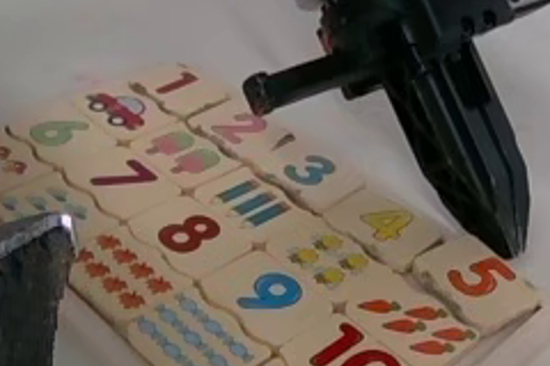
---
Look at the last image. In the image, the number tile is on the right.
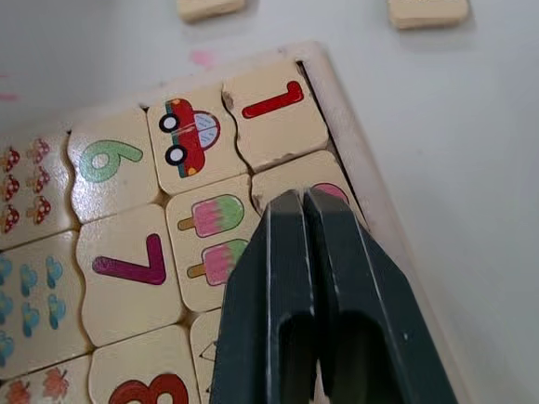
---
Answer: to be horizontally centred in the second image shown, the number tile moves right.
